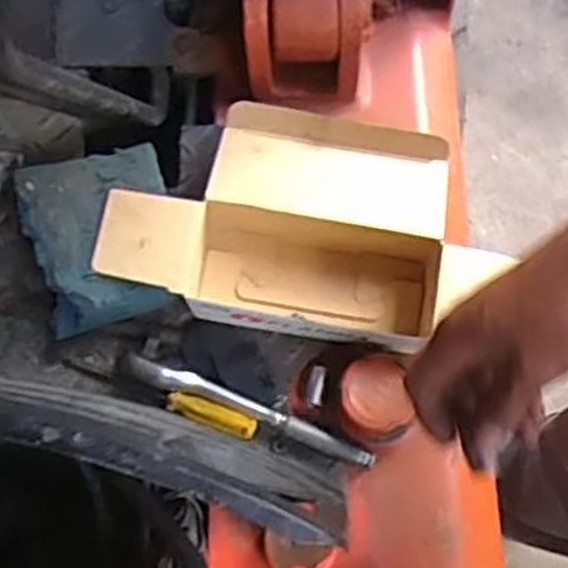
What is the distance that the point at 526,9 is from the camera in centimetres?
157.5

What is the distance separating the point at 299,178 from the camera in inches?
24.66

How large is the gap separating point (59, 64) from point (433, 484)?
1.489ft

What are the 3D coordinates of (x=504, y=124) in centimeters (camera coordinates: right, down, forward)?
(41.3, -29.9, 148.5)

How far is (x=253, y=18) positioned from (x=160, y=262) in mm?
193

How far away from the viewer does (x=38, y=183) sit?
586 mm

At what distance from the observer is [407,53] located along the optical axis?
680 mm

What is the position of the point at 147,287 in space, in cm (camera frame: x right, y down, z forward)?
(-9.7, 0.1, 57.9)

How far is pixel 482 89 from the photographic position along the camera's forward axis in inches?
59.42

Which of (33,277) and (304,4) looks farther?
(33,277)

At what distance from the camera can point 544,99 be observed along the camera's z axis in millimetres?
1503

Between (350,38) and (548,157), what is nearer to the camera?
(350,38)

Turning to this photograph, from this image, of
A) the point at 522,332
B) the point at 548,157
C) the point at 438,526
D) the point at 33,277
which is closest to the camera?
the point at 522,332

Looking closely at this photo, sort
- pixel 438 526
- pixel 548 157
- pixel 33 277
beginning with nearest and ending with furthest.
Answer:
pixel 438 526 < pixel 33 277 < pixel 548 157

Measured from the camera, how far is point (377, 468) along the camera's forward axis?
0.593 metres

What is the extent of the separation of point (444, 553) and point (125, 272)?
0.980 feet

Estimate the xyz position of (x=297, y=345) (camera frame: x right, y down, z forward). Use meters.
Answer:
(0.010, 0.047, 0.629)

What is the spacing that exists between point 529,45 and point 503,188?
324mm

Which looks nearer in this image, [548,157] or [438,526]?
[438,526]

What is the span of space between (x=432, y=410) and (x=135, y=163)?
286 millimetres

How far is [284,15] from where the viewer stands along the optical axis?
58.8 cm

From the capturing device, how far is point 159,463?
1.264 feet

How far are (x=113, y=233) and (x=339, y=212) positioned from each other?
179 mm
